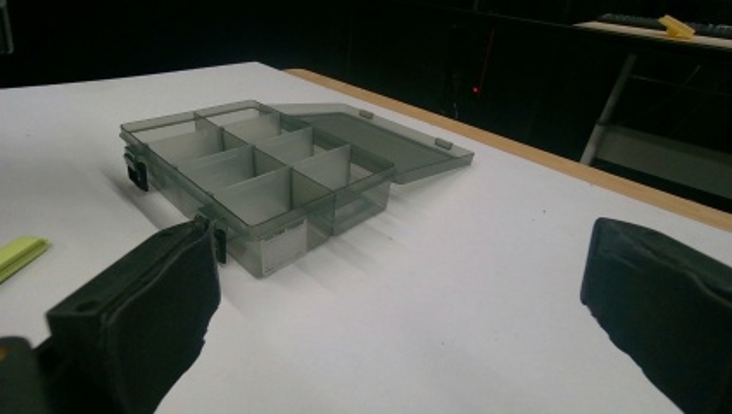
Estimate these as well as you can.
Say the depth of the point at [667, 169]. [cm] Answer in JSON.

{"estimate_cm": 147.4}

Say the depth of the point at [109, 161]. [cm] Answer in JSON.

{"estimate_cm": 33.6}

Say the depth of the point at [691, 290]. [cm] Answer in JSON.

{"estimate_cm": 6.2}

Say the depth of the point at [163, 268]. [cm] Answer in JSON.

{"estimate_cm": 6.3}

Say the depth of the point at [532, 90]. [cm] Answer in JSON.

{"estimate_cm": 168.9}

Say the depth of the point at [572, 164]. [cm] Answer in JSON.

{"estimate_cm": 45.8}

